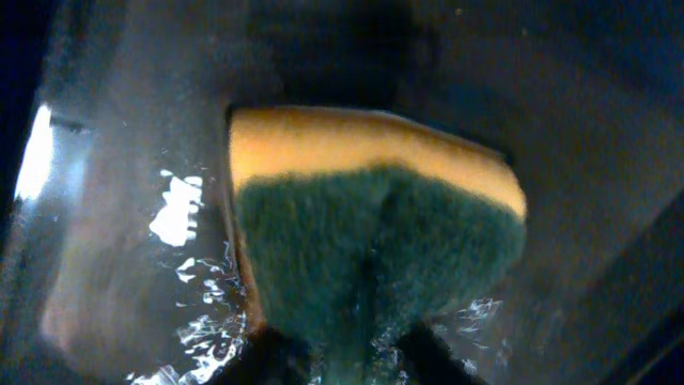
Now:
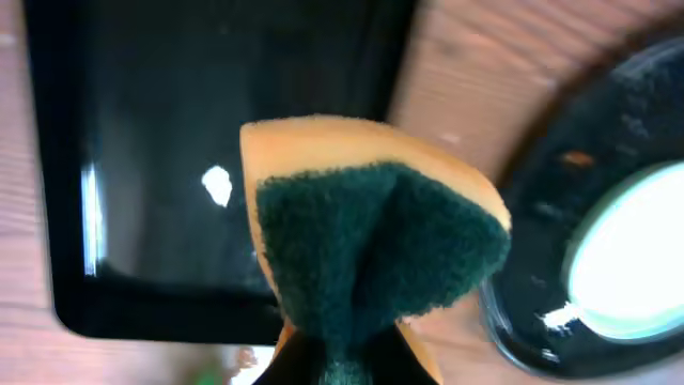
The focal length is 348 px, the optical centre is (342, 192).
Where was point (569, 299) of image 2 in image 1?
out of view
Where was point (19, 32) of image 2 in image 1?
out of view
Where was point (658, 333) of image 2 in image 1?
out of view
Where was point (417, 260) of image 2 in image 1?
on the gripper
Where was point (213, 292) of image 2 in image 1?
out of view
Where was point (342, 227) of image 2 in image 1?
on the gripper
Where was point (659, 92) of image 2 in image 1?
out of view
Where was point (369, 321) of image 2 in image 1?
on the gripper
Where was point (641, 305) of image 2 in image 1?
out of view
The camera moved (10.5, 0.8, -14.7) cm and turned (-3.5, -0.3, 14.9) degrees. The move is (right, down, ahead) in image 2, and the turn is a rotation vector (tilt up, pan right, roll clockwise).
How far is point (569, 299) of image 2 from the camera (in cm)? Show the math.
In image 1: out of view, so can't triangulate
Depth by eye ≈ 34.5 cm
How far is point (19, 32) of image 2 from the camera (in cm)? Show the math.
In image 1: out of view, so can't triangulate
Depth by eye ≈ 18.9 cm
